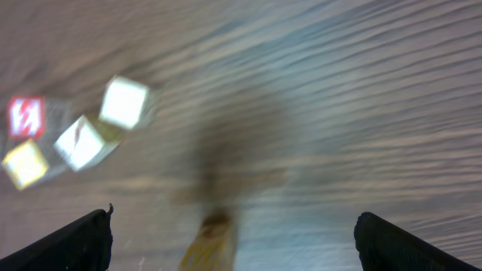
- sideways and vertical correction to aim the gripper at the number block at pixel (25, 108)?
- The offset is 0.175 metres to the left and 0.008 metres up.
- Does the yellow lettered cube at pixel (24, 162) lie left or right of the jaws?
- The answer is left.
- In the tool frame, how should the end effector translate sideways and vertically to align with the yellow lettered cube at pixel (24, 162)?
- The alignment correction needed for the yellow lettered cube at pixel (24, 162) in the gripper's own frame is 0.182 metres to the left and 0.036 metres down.
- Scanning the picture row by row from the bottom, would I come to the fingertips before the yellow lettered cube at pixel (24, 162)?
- Yes.
